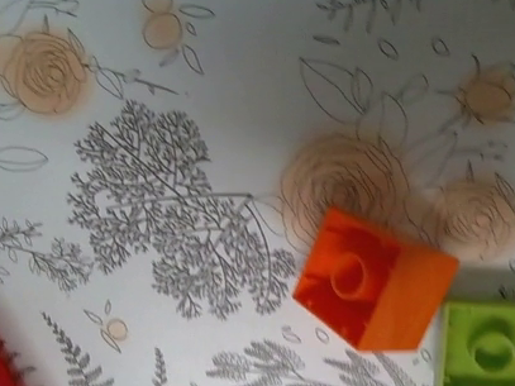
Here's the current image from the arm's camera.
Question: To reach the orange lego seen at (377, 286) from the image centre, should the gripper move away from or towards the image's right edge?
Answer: towards

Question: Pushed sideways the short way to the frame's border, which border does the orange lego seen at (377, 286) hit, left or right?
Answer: right

